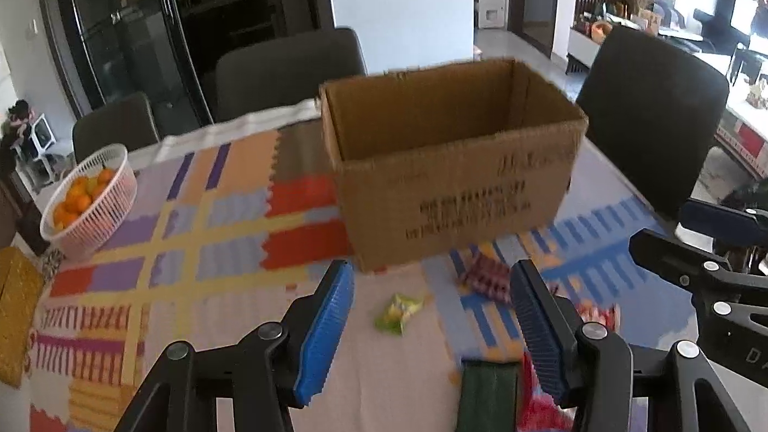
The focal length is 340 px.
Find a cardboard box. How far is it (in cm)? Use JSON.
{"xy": [452, 159], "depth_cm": 26.4}
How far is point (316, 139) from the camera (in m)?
0.542
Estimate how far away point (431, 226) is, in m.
0.315
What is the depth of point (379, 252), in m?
0.323
